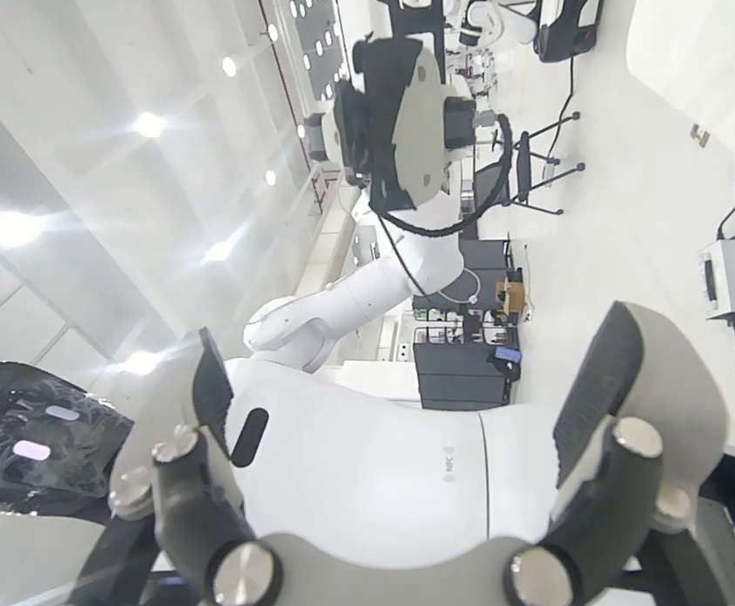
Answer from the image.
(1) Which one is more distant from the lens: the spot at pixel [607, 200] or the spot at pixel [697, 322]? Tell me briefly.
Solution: The spot at pixel [607, 200], I'd say.
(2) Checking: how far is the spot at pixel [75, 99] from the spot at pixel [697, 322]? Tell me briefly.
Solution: Approximately 5.51 m.
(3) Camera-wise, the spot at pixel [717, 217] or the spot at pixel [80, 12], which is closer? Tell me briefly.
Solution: That would be the spot at pixel [717, 217].
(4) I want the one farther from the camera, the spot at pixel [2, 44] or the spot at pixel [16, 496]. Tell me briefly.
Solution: The spot at pixel [2, 44].
